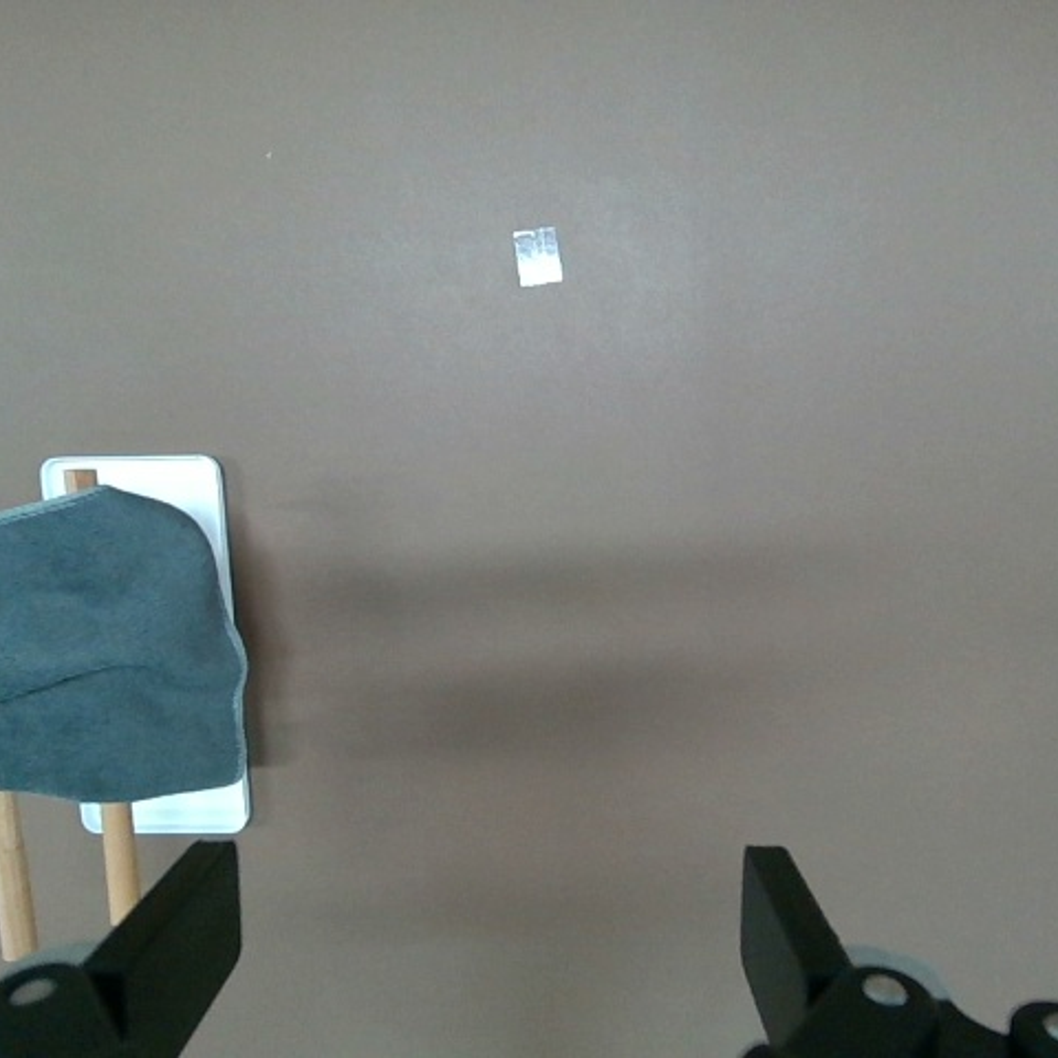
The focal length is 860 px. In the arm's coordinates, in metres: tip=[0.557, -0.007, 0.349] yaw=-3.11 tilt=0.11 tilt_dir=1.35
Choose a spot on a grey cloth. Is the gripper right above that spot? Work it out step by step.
Grey cloth: pixel (65, 638)
Where the gripper would land: (548, 527)
Offset right in the picture: about -0.215 m
Offset up in the picture: about -0.022 m
Picture right, in the arm's axes = (cos(yaw), sin(yaw)) = (cos(-3.11), sin(-3.11)) = (-1.000, -0.032)
Picture up, in the arm's axes = (-sin(yaw), cos(yaw)) = (0.032, -1.000)
Move = offset right * picture right + offset up * picture up = -0.215 * (-1.000, -0.032) + (-0.022) * (0.032, -1.000) = (0.214, 0.029) m
Target = tip + move = (0.557, -0.007) + (0.214, 0.029) = (0.771, 0.022) m
Length of the move = sqrt(0.214^2 + 0.029^2) = 0.216 m
Lined up (within 0.02 m)? 0.216 >= 0.02, so no
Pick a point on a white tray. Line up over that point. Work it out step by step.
White tray: pixel (186, 483)
Where the gripper would land: (548, 527)
Offset right in the picture: about -0.213 m
Offset up in the picture: about 0.031 m
Picture right, in the arm's axes = (cos(yaw), sin(yaw)) = (cos(-3.11), sin(-3.11)) = (-1.000, -0.032)
Picture up, in the arm's axes = (-sin(yaw), cos(yaw)) = (0.032, -1.000)
Move = offset right * picture right + offset up * picture up = -0.213 * (-1.000, -0.032) + 0.031 * (0.032, -1.000) = (0.214, -0.024) m
Target = tip + move = (0.557, -0.007) + (0.214, -0.024) = (0.771, -0.031) m
Length of the move = sqrt(0.214^2 + (-0.024)^2) = 0.215 m
Already lined up (within 0.02 m)? 0.215 >= 0.02, so no
